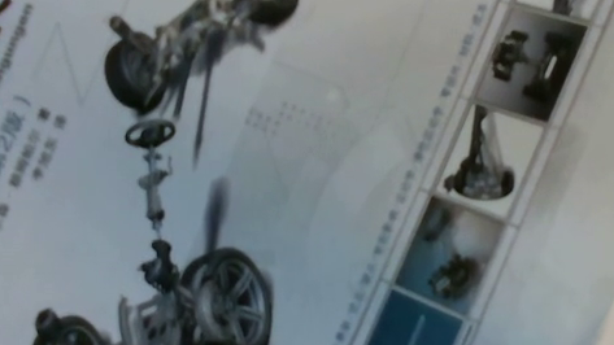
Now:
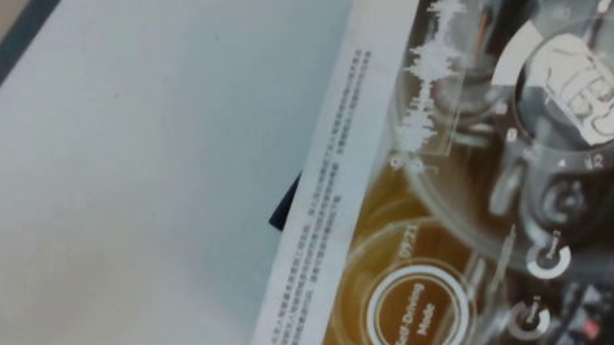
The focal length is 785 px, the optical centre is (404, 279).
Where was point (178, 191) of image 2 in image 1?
out of view
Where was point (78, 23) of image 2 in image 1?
out of view
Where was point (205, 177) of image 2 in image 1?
out of view
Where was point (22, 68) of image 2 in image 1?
out of view
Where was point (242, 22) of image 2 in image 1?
out of view
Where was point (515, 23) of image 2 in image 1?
out of view
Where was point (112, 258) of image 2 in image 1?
out of view
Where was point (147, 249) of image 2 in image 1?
out of view
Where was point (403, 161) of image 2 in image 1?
out of view
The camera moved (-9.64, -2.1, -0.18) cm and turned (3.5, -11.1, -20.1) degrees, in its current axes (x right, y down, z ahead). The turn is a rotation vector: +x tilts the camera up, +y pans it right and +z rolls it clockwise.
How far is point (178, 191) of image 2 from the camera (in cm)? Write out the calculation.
Match in image 1: out of view, so can't triangulate
Depth ≈ 48.3 cm
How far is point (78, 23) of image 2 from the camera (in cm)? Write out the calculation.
Match in image 1: out of view, so can't triangulate
Depth ≈ 55.8 cm
